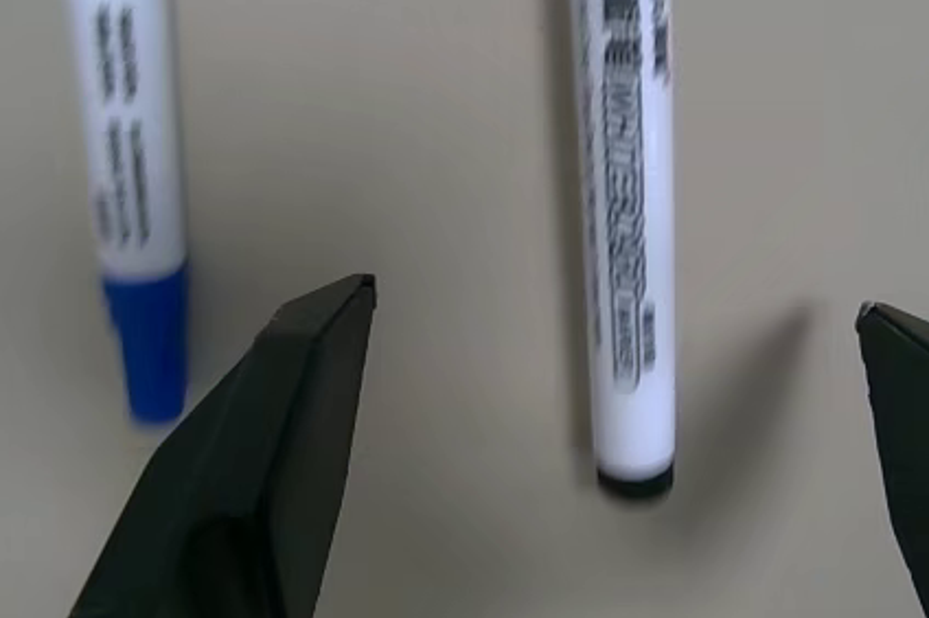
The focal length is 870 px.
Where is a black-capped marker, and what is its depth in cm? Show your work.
Position in the image: (625, 161)
Endpoints: (578, 123), (672, 120)
Size in the image = √((672 − 578)² + (123 − 120)²) = 94 px
True size ≈ 1.4 cm
Depth = focal length × true size ÷ size in the image = 870 × 1.4 ÷ 94 = 13.0 cm
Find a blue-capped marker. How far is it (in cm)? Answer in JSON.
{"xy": [123, 75], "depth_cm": 13.6}
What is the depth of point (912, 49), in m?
0.127
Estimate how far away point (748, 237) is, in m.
0.144
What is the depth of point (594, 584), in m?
0.184
